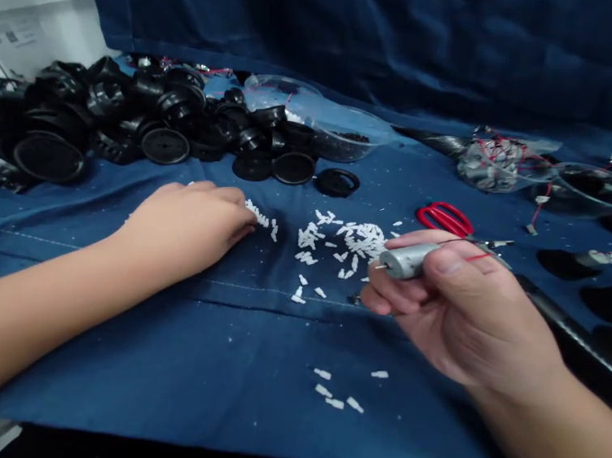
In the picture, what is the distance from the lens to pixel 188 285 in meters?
0.228

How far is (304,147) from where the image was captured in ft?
1.306

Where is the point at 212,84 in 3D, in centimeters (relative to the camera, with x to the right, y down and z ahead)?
(-18.5, -38.6, 46.3)

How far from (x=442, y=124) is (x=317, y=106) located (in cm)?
24.8

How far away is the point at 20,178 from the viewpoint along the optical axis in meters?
0.194

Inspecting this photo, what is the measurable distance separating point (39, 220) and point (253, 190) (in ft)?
0.757

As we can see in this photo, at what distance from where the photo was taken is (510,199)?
540 millimetres

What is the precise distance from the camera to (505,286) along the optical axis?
0.624 feet

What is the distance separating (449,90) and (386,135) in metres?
0.127

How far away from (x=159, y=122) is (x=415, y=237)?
1.015 ft

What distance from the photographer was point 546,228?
517 millimetres

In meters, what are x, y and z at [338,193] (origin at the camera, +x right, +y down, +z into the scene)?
(0.042, -0.069, 0.376)

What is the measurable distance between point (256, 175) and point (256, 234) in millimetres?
123

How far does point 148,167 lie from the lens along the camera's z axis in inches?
11.45

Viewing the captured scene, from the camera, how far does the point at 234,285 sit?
0.804 ft

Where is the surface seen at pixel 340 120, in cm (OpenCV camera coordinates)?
(6.9, -30.6, 54.6)

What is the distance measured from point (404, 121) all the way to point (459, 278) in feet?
1.637

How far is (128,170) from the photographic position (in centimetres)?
28.0
